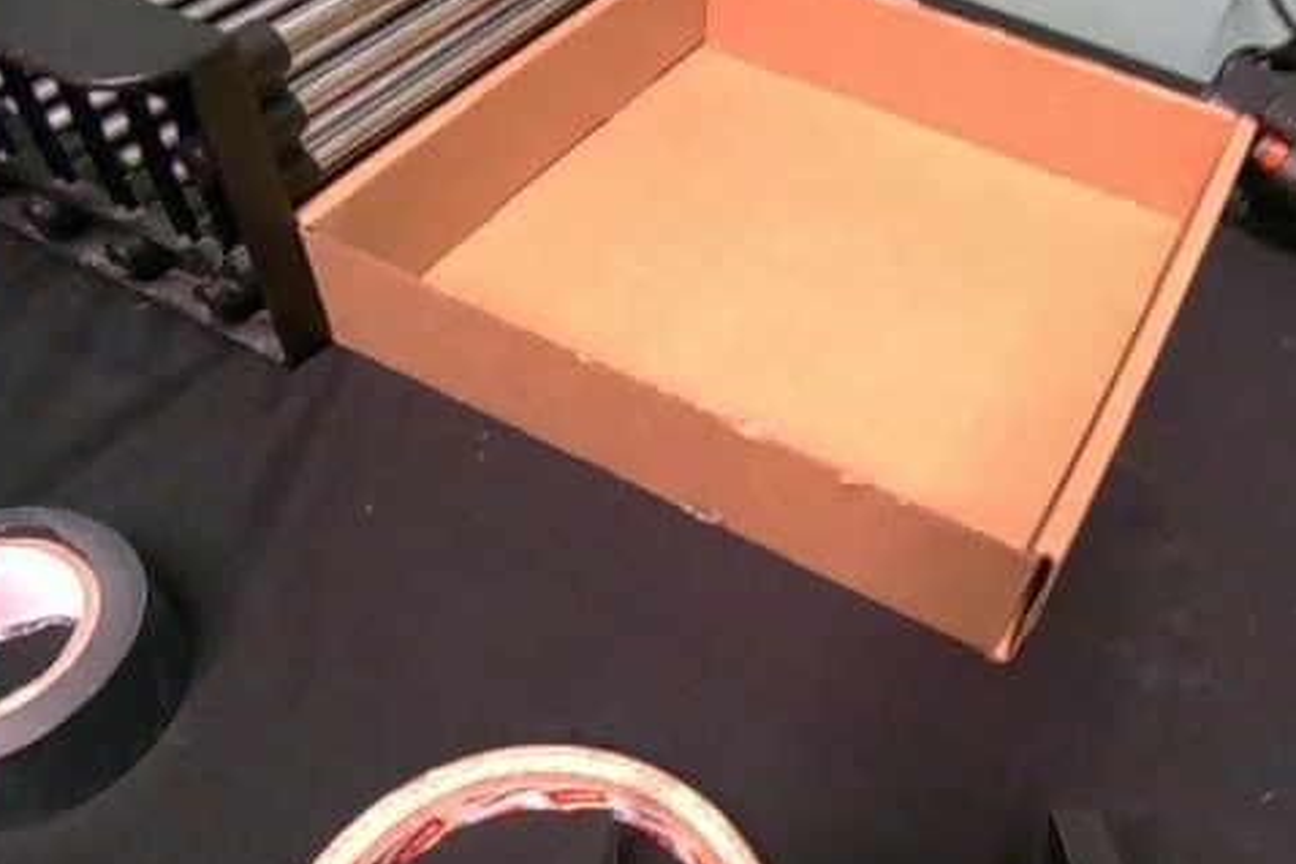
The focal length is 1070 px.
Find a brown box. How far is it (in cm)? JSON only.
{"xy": [827, 259], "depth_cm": 32.3}
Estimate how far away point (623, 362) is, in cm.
28.8
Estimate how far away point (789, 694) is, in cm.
23.1
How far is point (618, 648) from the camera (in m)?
0.235
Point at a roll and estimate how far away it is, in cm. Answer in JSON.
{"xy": [31, 724], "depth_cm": 18.8}
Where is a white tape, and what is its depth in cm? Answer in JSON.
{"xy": [525, 778], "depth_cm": 20.9}
